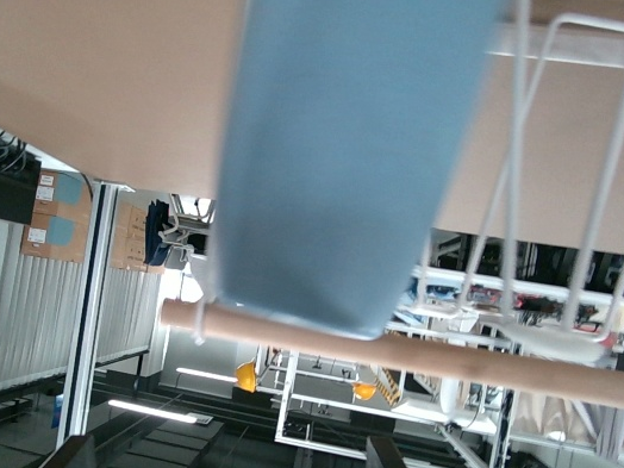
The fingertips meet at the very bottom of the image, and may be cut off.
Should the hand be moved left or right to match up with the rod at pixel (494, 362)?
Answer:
right
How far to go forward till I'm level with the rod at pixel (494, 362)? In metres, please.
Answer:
0.010 m
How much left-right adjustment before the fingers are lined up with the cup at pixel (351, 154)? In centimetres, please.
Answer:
right 3.4 cm
